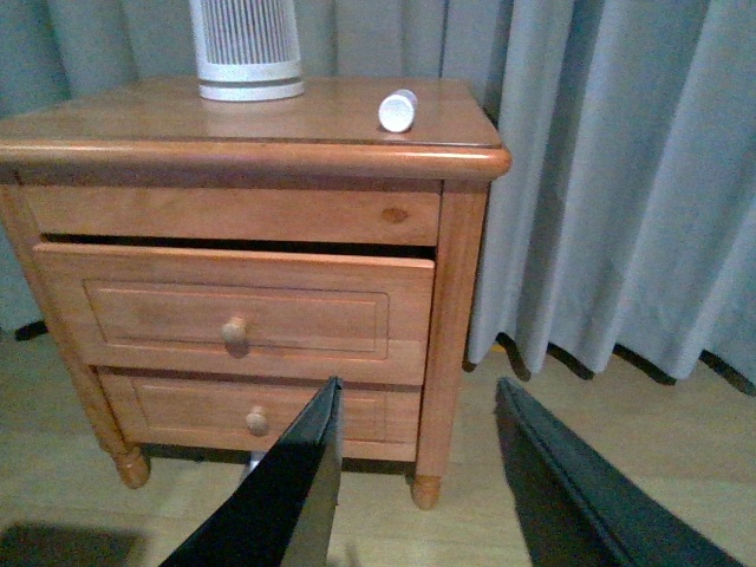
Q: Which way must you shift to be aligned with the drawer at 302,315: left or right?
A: left
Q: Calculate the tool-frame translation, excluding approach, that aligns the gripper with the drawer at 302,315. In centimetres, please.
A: left: 8.4, then down: 18.8
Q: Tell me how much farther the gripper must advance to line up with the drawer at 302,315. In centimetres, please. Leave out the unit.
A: 31.6
